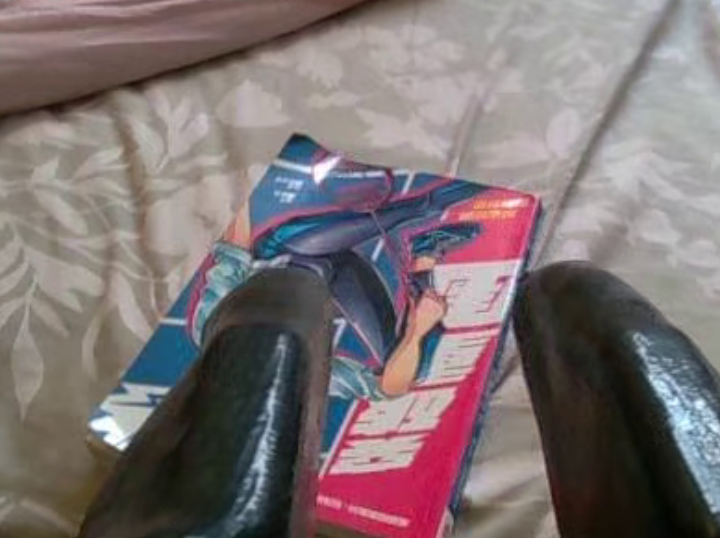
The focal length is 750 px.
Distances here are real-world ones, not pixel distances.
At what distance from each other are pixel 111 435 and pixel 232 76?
0.28 meters

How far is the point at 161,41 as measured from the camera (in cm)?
49.9

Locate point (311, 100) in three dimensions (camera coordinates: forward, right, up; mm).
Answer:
(484, -32, 108)

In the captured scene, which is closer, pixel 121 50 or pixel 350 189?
pixel 350 189

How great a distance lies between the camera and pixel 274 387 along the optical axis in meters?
0.07

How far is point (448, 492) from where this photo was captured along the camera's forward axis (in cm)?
27.9

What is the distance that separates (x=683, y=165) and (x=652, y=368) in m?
0.40

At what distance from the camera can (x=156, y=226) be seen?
40.5 centimetres

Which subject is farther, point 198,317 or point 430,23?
point 430,23

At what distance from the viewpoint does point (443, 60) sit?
518 millimetres

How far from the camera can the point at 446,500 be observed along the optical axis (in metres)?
0.28

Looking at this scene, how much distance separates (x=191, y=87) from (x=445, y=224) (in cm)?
21.1

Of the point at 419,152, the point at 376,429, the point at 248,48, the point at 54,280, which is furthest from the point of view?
the point at 248,48

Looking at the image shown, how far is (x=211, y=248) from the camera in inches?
14.64

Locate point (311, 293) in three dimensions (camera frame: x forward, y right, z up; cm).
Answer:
(8.8, -0.6, -0.3)

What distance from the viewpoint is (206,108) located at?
0.48m

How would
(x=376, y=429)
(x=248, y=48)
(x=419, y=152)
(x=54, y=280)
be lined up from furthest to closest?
(x=248, y=48)
(x=419, y=152)
(x=54, y=280)
(x=376, y=429)

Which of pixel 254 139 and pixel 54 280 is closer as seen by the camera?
pixel 54 280

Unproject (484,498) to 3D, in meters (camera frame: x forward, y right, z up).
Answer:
(0.287, 0.048, -0.090)

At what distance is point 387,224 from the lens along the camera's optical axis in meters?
0.39

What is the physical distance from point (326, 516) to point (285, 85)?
0.31 metres

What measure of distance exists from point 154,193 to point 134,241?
3.8 cm

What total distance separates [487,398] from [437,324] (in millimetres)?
44
